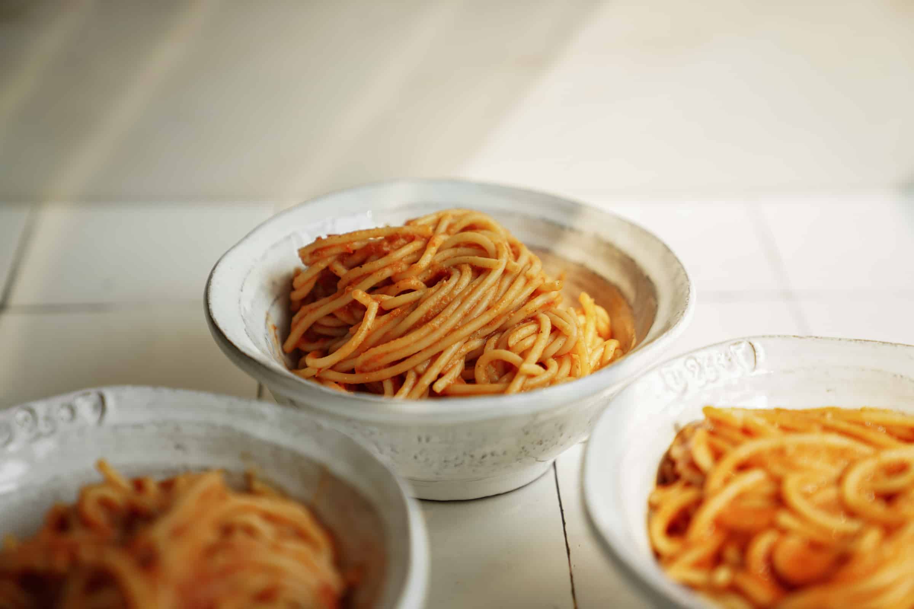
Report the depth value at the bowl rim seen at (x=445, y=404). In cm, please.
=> 38.4 centimetres
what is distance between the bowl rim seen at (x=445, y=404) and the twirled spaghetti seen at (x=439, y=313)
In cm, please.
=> 7.1 centimetres
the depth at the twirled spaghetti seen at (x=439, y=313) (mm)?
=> 448 millimetres
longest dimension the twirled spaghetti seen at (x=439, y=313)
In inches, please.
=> 5.0 inches
